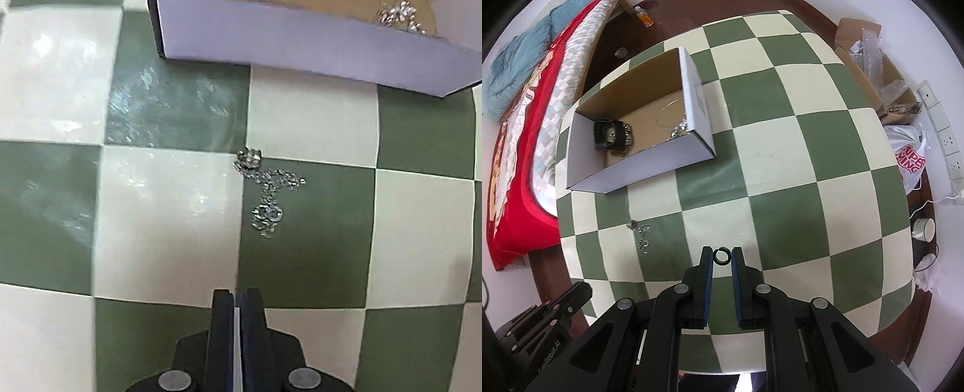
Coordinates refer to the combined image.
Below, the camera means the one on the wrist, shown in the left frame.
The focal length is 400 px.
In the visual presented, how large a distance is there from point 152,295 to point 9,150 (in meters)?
0.11

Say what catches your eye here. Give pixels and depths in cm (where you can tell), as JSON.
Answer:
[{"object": "open white cardboard box", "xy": [294, 43], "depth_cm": 17.7}, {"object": "silver chain", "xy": [268, 190]}]

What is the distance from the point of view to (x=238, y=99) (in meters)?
0.21

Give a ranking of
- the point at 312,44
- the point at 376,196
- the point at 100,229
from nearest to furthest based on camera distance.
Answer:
1. the point at 312,44
2. the point at 100,229
3. the point at 376,196

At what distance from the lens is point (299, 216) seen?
0.21 metres

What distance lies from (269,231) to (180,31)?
11.0 cm

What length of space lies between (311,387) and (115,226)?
151mm

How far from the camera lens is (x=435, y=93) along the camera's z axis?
219 mm

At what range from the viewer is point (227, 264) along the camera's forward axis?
207mm

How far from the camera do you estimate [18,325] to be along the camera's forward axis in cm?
19.0

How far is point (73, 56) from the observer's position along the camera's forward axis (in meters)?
0.20

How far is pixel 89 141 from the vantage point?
19.9 centimetres

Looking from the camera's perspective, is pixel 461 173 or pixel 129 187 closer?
pixel 129 187

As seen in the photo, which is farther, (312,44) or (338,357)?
(338,357)

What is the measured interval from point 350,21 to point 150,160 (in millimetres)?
120

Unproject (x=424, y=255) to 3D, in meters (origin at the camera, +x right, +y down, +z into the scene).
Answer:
(0.111, 0.036, 0.223)

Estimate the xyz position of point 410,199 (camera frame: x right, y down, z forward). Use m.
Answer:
(0.100, 0.002, 0.222)

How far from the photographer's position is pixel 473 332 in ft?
0.74
